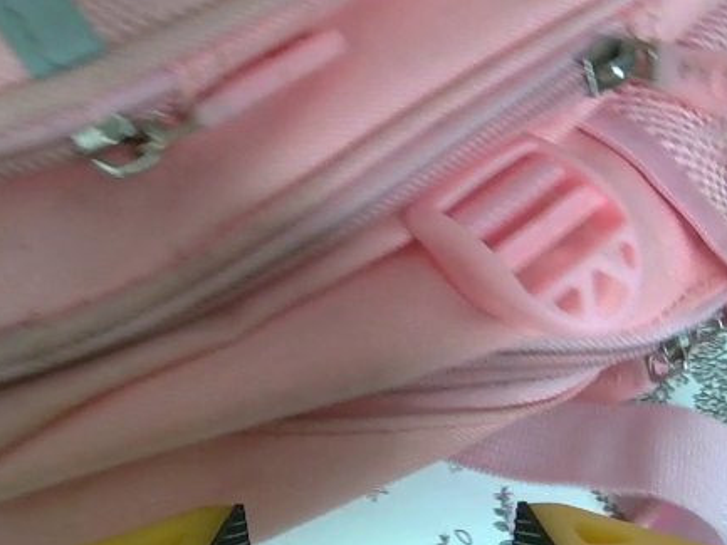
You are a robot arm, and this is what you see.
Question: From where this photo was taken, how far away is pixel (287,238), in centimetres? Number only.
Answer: 10.8

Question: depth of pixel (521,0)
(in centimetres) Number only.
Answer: 11.7

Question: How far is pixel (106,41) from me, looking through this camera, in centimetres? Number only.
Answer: 9.1

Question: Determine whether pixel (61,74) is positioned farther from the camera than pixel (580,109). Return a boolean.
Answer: False

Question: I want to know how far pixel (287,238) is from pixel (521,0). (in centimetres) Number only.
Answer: 6.0

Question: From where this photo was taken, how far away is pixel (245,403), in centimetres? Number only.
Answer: 11.1

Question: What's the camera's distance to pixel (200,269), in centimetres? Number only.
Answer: 10.4

